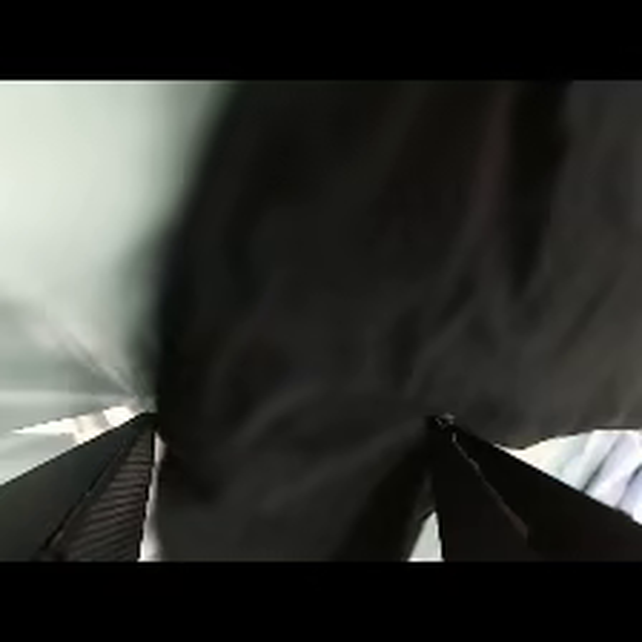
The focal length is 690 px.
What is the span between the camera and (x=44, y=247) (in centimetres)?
13.1

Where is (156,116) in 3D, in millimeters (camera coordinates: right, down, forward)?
(-27, -41, 131)

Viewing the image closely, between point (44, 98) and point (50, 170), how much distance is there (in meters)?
0.013

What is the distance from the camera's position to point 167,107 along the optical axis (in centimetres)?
13.2

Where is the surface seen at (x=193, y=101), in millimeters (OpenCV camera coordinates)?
(-21, -45, 135)

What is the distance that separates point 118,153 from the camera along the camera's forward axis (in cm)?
13.0

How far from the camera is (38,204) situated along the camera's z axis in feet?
0.411

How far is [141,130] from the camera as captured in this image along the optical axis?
0.429ft

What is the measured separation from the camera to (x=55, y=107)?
0.118 m

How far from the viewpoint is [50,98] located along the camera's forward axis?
0.383 ft

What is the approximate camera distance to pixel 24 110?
0.115 meters

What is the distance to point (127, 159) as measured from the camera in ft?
0.434

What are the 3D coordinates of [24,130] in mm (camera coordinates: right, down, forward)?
(-47, -34, 117)
